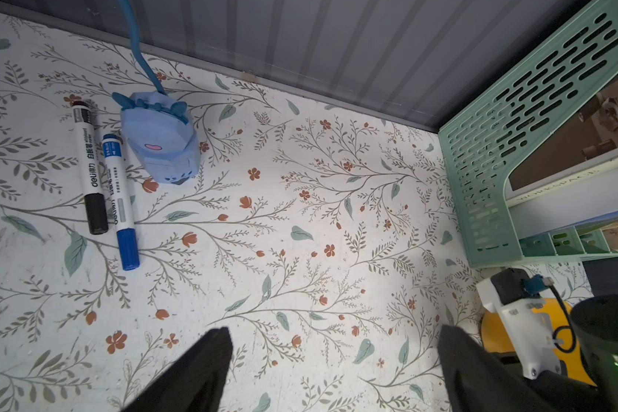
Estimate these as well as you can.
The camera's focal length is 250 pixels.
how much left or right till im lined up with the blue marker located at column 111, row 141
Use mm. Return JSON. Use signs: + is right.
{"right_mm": -238}
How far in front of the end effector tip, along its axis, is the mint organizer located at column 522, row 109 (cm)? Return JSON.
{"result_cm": 30.6}
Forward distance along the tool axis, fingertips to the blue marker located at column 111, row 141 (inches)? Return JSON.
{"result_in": 8.0}
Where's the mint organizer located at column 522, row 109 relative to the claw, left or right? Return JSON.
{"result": "right"}
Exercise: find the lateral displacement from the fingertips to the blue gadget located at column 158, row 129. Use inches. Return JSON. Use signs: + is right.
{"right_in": -6.0}
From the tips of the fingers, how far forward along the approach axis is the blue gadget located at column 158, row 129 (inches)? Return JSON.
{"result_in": 6.3}
